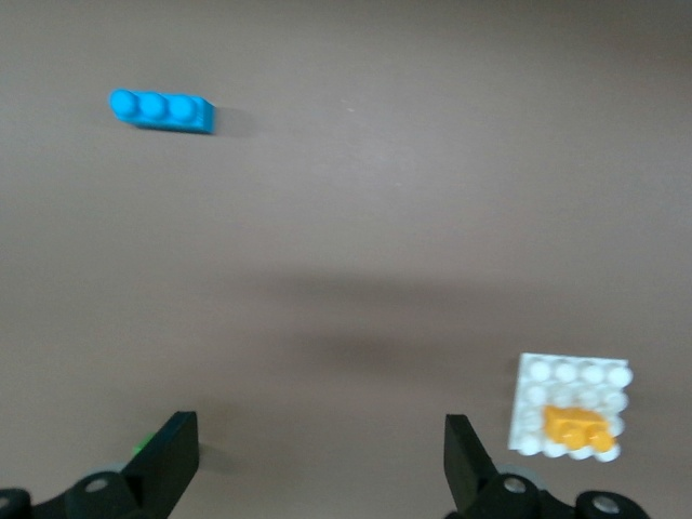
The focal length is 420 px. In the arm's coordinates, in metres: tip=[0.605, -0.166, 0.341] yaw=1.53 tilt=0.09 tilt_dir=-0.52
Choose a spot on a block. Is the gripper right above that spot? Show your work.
Block: pixel (174, 112)
Where the gripper would land: (352, 268)
Error right in the image ≈ -0.181 m
Error up in the image ≈ 0.177 m
Image right, in the arm's axes = (cos(yaw), sin(yaw)) = (cos(1.53), sin(1.53)) = (0.041, 0.999)
Image up, in the arm's axes = (-sin(yaw), cos(yaw)) = (-0.999, 0.041)
Move = error right × image right + error up × image up = -0.181 × (0.041, 0.999) + 0.177 × (-0.999, 0.041) = (-0.184, -0.174) m
Goal = tip + move = (0.605, -0.166) + (-0.184, -0.174) = (0.421, -0.340) m
Distance to move = √((-0.184)² + (-0.174)²) = 0.253 m
Lined up (within 0.02 m)? 0.253 ≥ 0.02, so no
